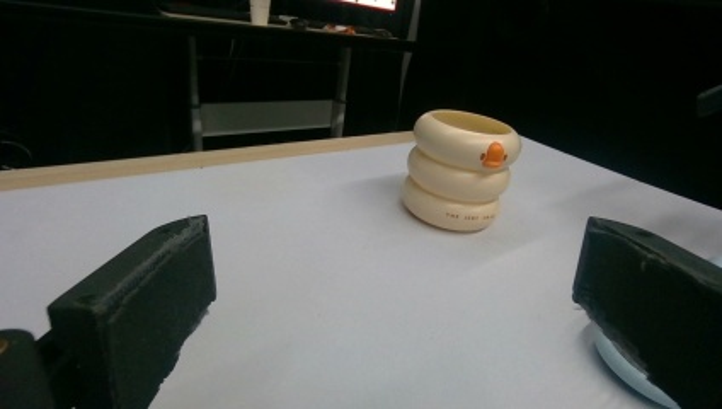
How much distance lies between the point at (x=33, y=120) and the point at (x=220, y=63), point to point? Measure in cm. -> 72.0
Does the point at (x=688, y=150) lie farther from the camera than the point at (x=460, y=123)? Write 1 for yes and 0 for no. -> 1
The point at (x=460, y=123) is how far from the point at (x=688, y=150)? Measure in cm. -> 113.5
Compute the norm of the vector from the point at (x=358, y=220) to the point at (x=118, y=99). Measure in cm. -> 126.9
